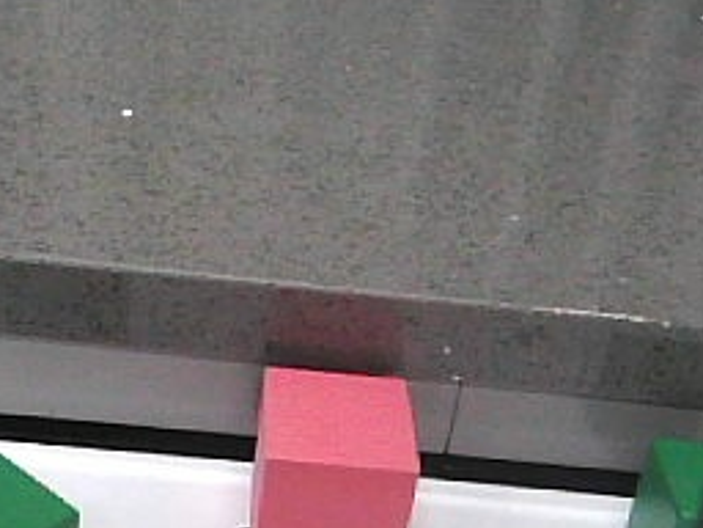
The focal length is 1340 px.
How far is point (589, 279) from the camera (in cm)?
57.7
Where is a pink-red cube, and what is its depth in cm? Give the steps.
Location: (336, 449)
Edge pixels: (254, 470), (415, 485)
Apparent size = sqrt((415 - 254)^2 + (485 - 470)^2) = 162 px
Actual size: about 6.1 cm
Depth = focal length * actual size / apparent size = 1340 * 6.1 / 162 = 50.5 cm
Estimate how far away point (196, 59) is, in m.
0.751
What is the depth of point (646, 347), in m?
0.557
